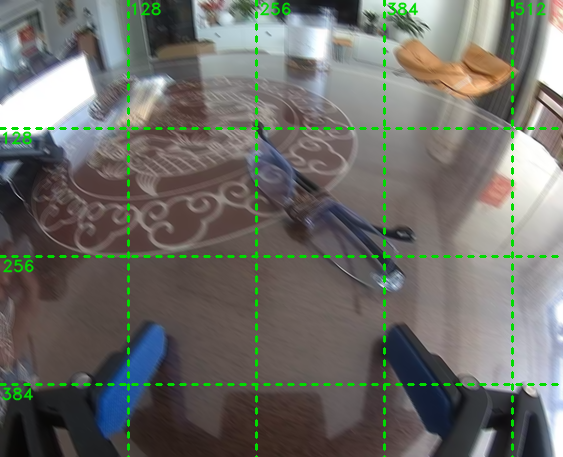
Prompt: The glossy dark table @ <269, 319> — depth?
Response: Approx. 117 millimeters.

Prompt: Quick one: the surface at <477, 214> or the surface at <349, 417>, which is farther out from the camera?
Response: The surface at <477, 214>.

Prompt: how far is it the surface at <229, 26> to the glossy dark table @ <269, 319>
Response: Approx. 3233 millimeters.

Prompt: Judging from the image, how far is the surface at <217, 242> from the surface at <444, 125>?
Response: Approx. 327 millimeters.

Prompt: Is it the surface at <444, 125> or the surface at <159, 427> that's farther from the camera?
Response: The surface at <444, 125>.

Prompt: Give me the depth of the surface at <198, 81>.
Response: Approx. 344 millimeters.

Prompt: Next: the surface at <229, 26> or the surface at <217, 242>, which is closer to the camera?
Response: The surface at <217, 242>.

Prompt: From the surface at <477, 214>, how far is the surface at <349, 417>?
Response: Approx. 182 millimeters.

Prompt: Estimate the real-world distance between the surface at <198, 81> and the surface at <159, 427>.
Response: Approx. 417 millimeters.

